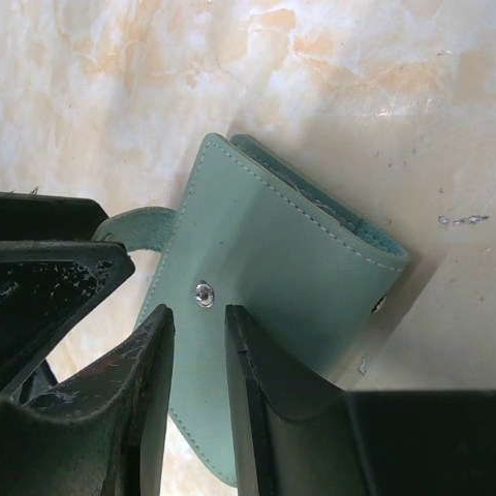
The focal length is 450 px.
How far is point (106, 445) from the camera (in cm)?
5.7
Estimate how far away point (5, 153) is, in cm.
32.4
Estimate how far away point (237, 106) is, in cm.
16.2
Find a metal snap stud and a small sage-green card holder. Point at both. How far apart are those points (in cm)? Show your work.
Metal snap stud: at (205, 295), depth ≈ 15.9 cm
Small sage-green card holder: at (290, 257), depth ≈ 13.1 cm
Offset in the image plane ≈ 2.9 cm
Depth offset = 15.9 - 13.1 = 2.8 cm
Distance = √(offset in the image plane² + depth offset²) = √(2.9² + 2.8²) = 4.0 cm
